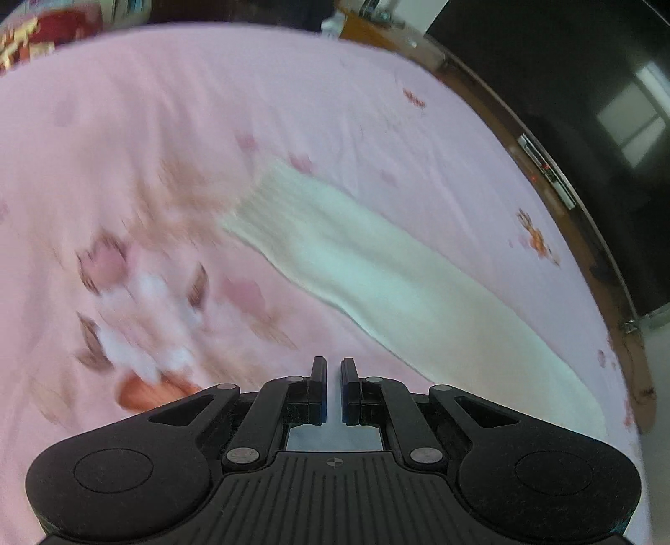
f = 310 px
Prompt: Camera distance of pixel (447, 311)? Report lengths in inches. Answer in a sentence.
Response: The camera is 8.1 inches from pixel (447, 311).

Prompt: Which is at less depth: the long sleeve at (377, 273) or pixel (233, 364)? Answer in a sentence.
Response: That would be pixel (233, 364).

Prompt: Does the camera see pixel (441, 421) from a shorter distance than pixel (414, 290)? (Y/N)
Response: Y

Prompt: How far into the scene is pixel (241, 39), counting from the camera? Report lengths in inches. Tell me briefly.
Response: Estimated at 9.7 inches.

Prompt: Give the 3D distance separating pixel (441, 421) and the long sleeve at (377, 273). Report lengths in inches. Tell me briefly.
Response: Best guess: 4.7 inches.

